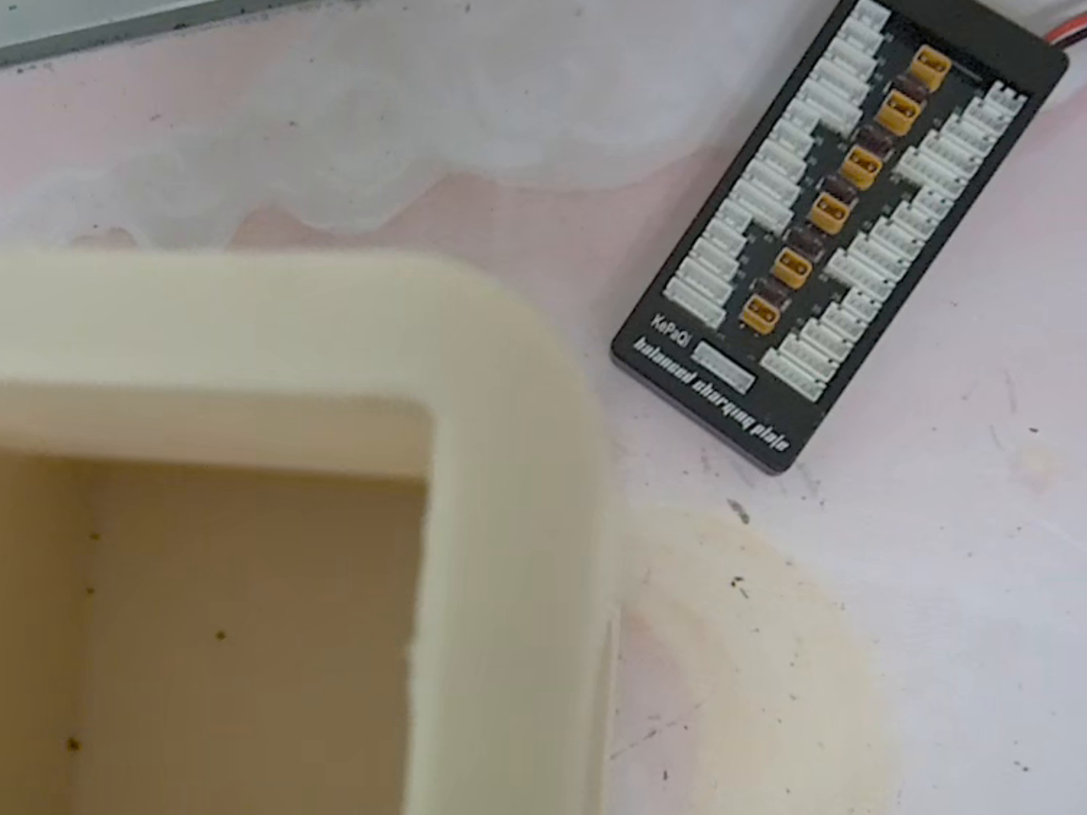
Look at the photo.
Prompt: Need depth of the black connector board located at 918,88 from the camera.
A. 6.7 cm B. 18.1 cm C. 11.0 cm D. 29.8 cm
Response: D

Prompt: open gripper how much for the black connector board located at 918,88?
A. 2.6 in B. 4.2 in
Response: A

